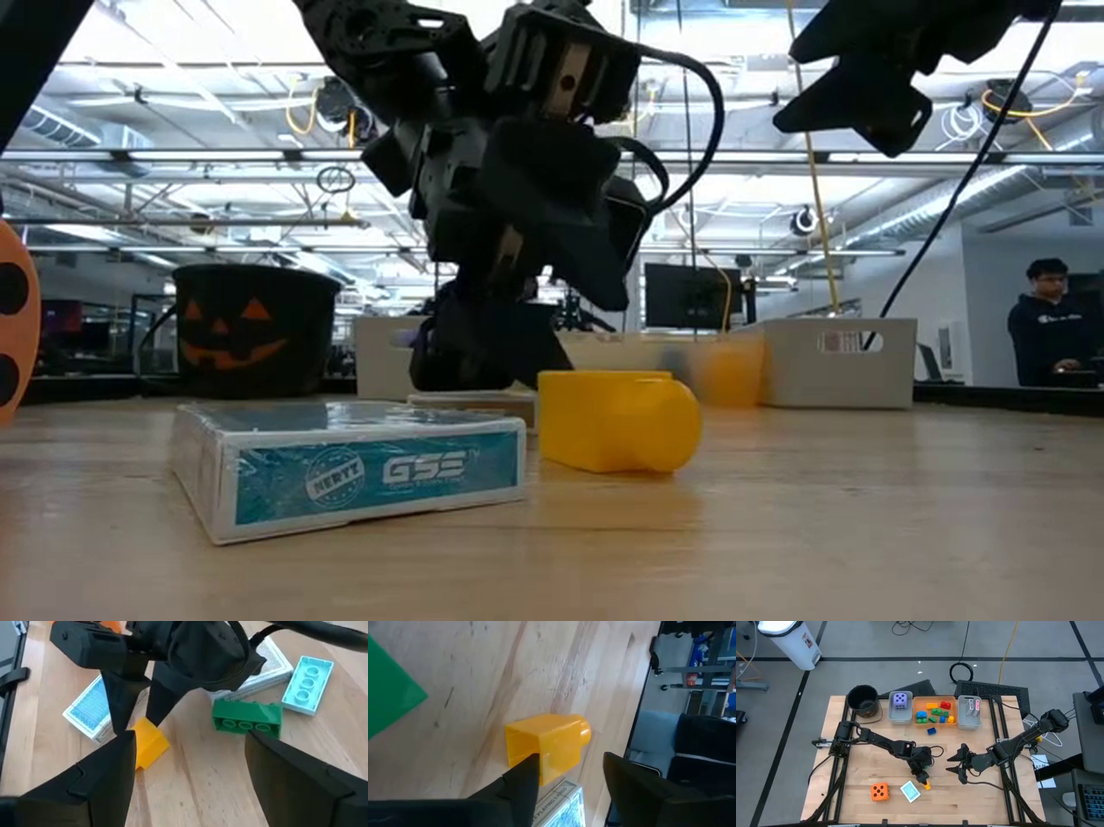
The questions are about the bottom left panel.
Compute the depth of the green brick near x=246, y=717 in camera coordinates. I need it in m. Roughly is fine.
=> The depth is 0.26 m.
Give an estimate of the overall length of the green brick near x=246, y=717. I need it in m. Roughly is fine.
=> It's about 0.06 m long.
